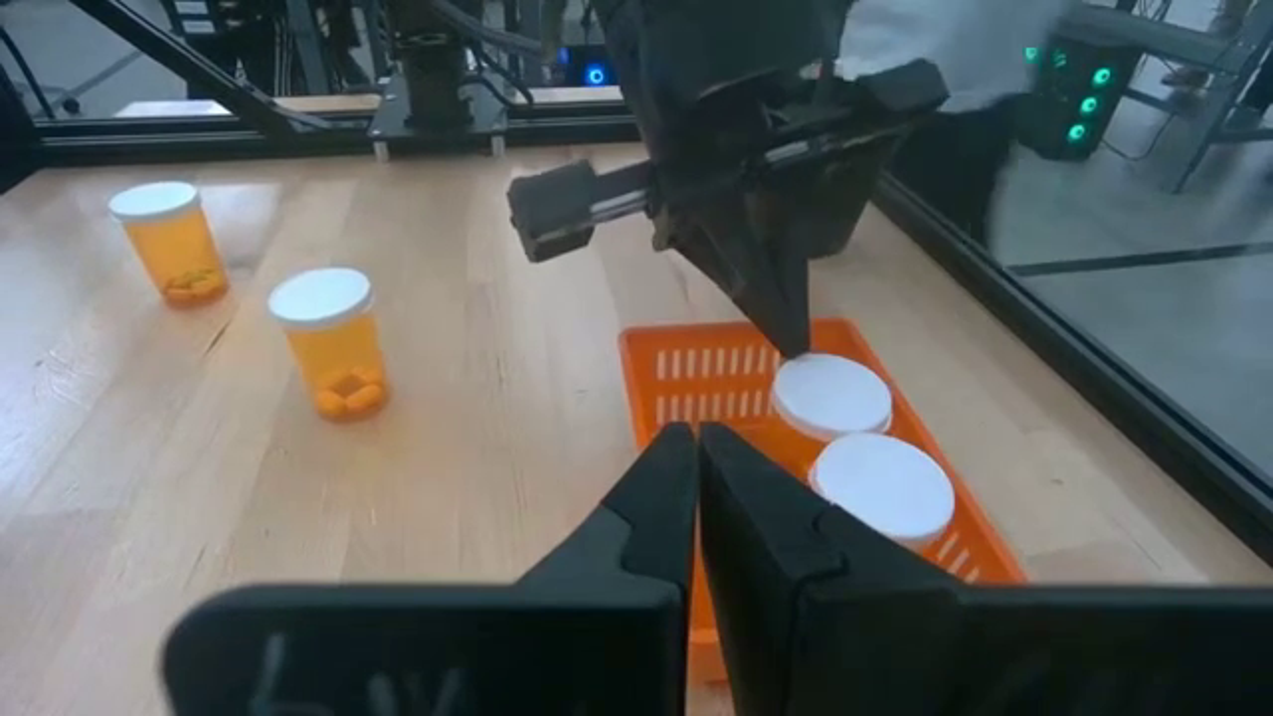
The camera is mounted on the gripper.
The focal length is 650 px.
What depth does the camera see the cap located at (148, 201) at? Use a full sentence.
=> From the viewpoint of this photo, the cap located at (148, 201) is 36.6 centimetres away.
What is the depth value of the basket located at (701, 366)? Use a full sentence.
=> The basket located at (701, 366) lies at roughly 30.8 centimetres from the camera.
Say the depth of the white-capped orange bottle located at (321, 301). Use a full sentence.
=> From where the picture was taken, the white-capped orange bottle located at (321, 301) is about 30.0 centimetres away.
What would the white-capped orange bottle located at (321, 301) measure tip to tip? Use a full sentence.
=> The longest visible dimension of the white-capped orange bottle located at (321, 301) is 7.5 centimetres.
